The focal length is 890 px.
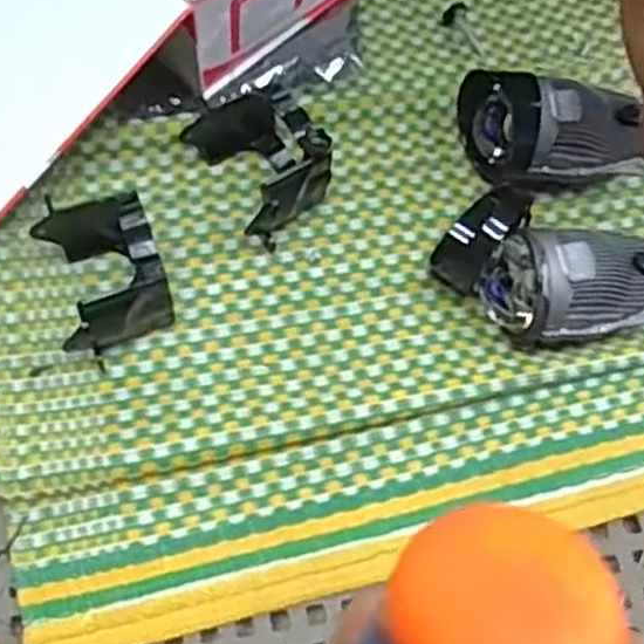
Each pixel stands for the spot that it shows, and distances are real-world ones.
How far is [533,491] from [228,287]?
25.1 centimetres

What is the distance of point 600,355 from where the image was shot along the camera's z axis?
2.064 ft

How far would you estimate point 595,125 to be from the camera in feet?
2.148

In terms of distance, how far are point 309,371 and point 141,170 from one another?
20.7 cm

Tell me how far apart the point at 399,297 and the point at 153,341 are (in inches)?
6.98

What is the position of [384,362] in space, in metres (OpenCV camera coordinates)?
(0.043, 0.028, 0.618)

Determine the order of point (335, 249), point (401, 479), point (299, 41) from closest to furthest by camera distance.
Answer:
point (401, 479)
point (335, 249)
point (299, 41)

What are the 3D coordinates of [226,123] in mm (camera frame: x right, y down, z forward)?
(-71, -146, 656)

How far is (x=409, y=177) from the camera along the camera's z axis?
694 millimetres

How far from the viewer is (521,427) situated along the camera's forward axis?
61.4 centimetres

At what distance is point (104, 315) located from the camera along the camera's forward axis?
22.04 inches

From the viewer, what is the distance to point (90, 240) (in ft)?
2.074

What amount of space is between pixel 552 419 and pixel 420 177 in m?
0.210

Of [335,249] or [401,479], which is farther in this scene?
[335,249]

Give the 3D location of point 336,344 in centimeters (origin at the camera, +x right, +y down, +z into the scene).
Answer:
(1.0, 1.6, 62.6)

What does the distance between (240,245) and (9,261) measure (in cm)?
16.5

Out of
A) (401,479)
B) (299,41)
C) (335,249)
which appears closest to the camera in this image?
(401,479)

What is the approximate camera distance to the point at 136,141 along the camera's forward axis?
666 millimetres

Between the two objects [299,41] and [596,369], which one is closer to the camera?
[596,369]

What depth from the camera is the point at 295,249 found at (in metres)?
0.655

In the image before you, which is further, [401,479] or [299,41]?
[299,41]

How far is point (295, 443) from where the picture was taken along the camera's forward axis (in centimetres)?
58.5

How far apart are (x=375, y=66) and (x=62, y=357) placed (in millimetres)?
344
